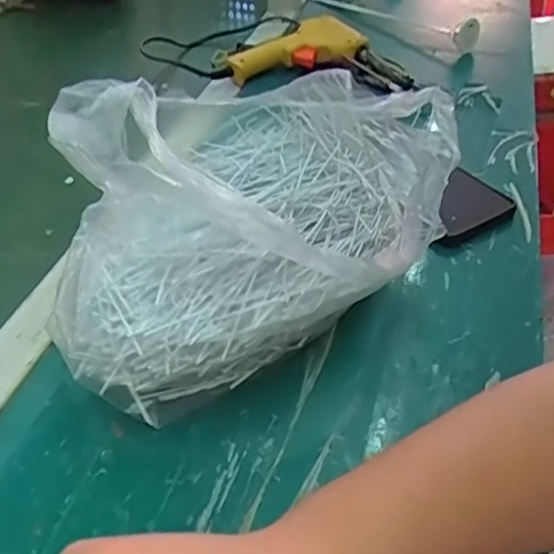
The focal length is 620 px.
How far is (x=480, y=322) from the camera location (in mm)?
402

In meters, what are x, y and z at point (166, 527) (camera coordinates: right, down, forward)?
(-0.055, 0.123, 0.308)

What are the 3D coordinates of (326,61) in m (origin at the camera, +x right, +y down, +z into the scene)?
(0.057, -0.248, 0.718)

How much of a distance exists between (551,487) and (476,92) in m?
0.542

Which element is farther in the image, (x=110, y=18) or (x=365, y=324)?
(x=110, y=18)

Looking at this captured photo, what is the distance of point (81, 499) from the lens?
319 mm

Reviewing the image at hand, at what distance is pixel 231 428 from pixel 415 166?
0.218m

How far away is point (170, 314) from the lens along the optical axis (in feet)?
1.093

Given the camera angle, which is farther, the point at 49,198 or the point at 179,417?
the point at 49,198

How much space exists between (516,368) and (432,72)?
0.470 m

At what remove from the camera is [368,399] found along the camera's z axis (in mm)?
363

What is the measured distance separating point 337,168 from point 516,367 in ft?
0.546

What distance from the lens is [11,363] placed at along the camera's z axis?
39.1 centimetres

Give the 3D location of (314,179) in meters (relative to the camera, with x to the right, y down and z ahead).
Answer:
(0.024, -0.063, 0.402)

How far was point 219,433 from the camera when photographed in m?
0.346

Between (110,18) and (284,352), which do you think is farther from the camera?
(110,18)

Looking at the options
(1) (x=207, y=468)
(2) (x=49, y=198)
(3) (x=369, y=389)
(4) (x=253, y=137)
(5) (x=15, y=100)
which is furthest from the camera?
(5) (x=15, y=100)

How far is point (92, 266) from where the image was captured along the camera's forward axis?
1.177 ft

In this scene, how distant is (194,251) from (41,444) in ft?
0.444

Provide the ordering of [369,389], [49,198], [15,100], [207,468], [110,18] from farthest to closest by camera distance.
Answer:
[110,18], [15,100], [49,198], [369,389], [207,468]

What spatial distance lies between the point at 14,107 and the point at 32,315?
0.380 metres

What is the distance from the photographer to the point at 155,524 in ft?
1.014

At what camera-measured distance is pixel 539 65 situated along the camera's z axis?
143.8cm
